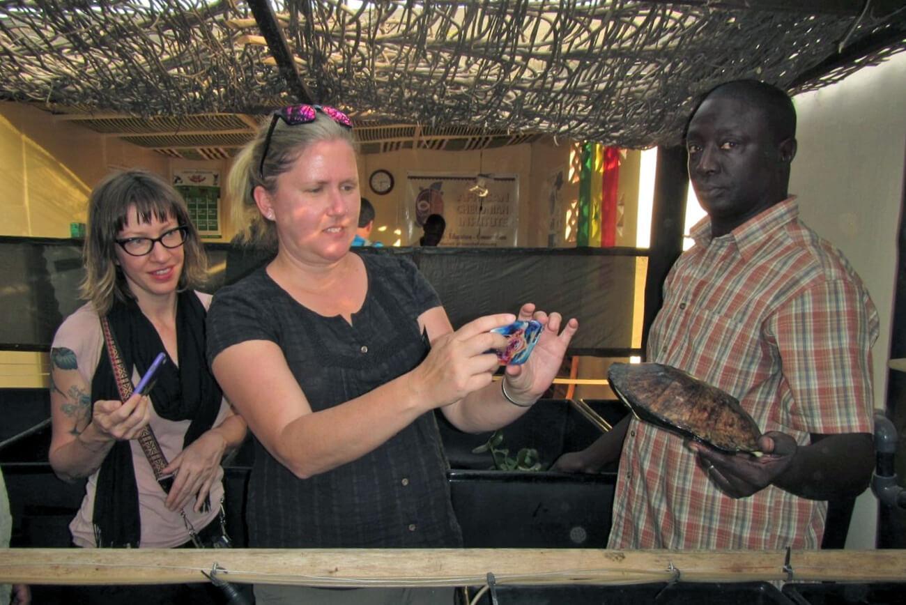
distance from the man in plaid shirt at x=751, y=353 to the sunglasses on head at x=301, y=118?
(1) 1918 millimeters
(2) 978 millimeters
(2)
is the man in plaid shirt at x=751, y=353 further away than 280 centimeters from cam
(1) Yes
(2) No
(2)
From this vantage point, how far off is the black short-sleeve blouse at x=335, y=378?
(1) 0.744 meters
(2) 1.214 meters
(2)
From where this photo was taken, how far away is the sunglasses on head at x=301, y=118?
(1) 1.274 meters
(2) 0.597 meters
(1)
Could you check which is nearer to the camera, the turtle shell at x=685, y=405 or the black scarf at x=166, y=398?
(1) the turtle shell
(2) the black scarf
(1)
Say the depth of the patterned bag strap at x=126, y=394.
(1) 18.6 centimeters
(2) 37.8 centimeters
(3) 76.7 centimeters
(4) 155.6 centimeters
(4)
